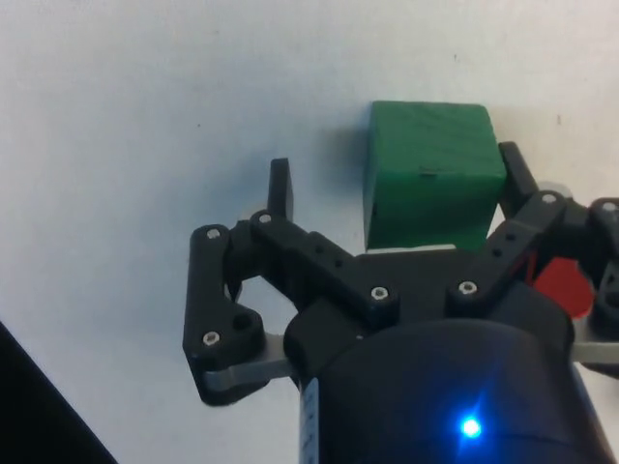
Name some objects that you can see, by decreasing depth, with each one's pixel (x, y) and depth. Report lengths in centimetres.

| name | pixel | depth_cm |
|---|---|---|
| red object | [561, 280] | 33.4 |
| green wooden block | [435, 174] | 21.5 |

